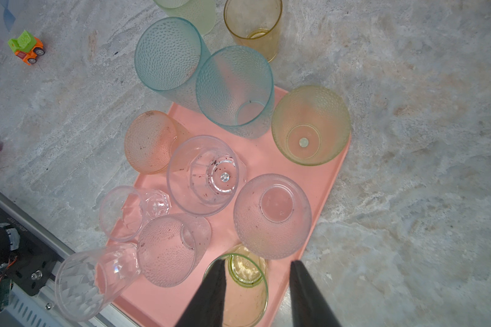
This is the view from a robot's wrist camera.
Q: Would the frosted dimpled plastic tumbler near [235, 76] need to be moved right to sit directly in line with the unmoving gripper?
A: yes
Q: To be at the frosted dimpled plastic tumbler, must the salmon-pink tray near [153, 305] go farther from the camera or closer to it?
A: closer
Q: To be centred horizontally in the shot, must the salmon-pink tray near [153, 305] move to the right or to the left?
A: right
